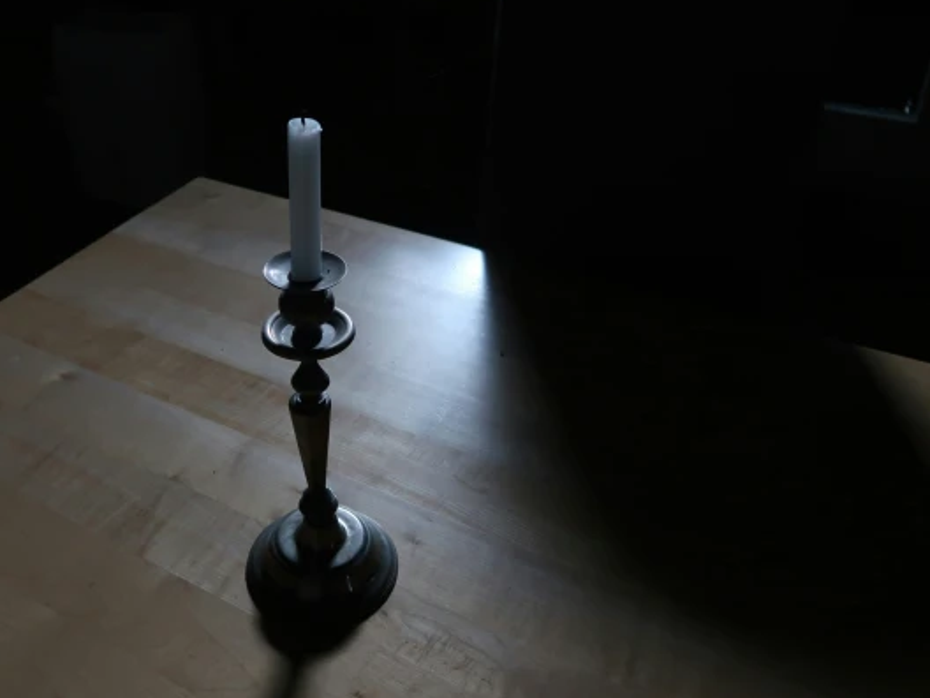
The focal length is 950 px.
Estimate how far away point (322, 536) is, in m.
0.704
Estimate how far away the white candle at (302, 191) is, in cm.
59.8
